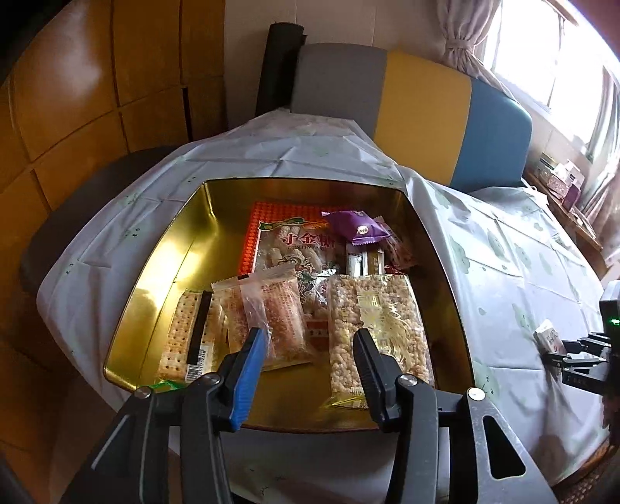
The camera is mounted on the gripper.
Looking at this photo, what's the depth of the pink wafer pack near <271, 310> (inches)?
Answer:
7.2
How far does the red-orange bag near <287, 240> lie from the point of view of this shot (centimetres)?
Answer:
26.2
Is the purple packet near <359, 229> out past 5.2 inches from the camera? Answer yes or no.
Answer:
yes
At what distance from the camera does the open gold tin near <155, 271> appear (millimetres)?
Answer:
202
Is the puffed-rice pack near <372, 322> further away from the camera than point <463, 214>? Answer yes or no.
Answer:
no
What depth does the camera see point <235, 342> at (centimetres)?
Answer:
17.0
